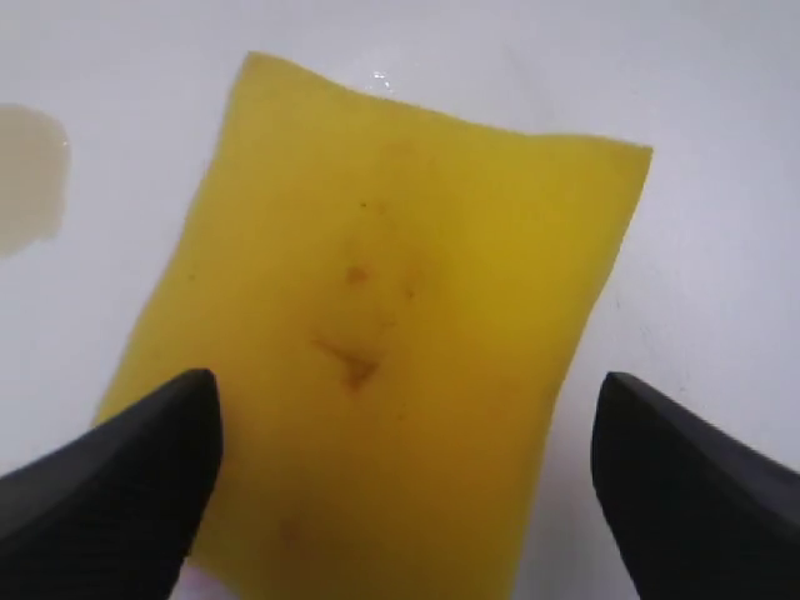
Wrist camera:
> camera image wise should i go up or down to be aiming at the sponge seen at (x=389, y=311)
up
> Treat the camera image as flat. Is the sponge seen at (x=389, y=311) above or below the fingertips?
above
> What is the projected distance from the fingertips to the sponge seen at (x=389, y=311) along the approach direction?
25mm
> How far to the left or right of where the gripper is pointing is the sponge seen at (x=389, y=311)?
left 3mm
